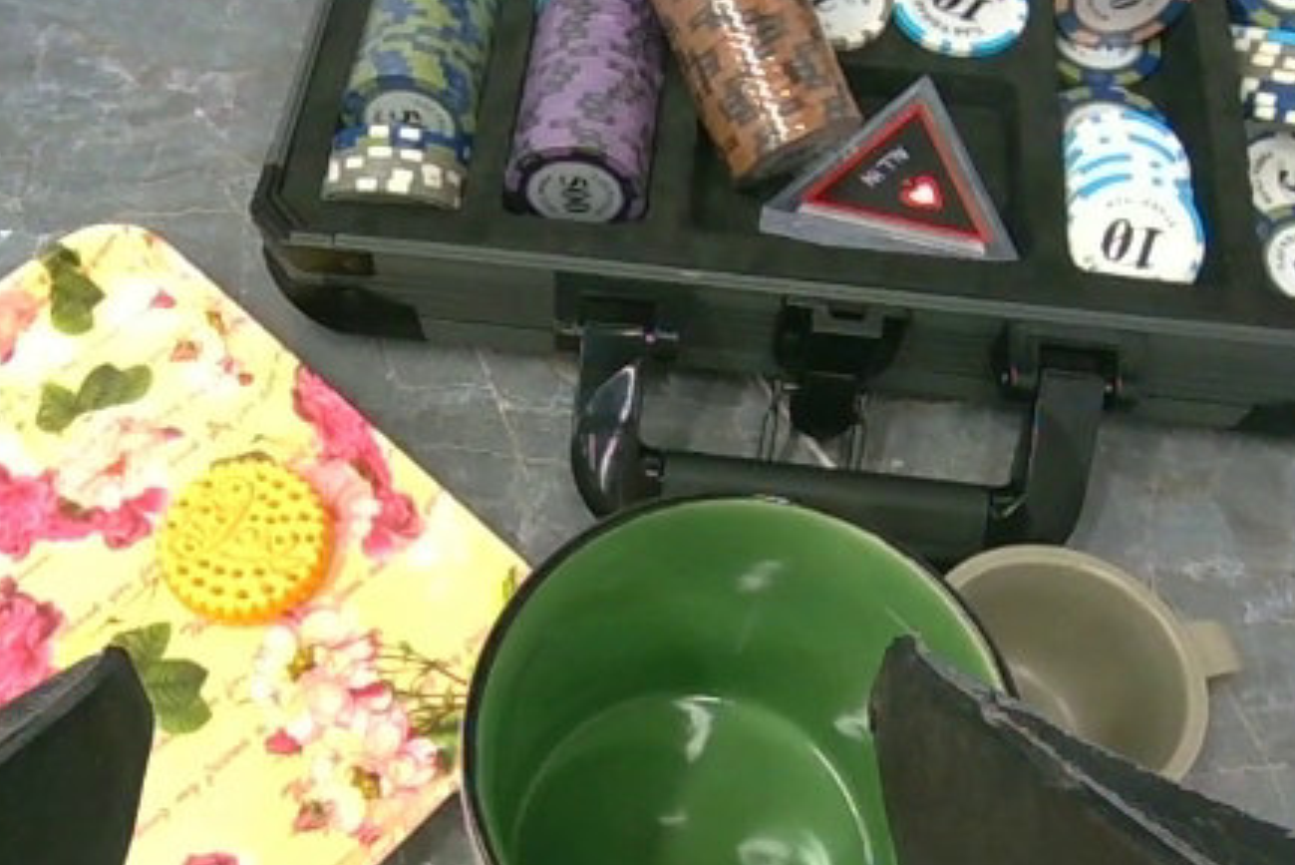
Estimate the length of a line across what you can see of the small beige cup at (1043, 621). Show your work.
True size ≈ 6.4 cm
Endpoints: (951, 570), (1207, 713)
Apparent size = √((1207 - 951)² + (713 - 570)²) = 293 px
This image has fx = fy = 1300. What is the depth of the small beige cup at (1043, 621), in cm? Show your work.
Distance = focal length × true size / apparent size = 1300 × 6.4 / 293 = 28.4 cm
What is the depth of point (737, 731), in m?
0.331
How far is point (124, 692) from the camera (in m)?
0.141
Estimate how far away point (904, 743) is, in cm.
13.7
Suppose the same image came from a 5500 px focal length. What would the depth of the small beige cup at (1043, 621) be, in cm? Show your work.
Distance = focal length × true size / apparent size = 5500 × 6.4 / 293 = 120.1 cm
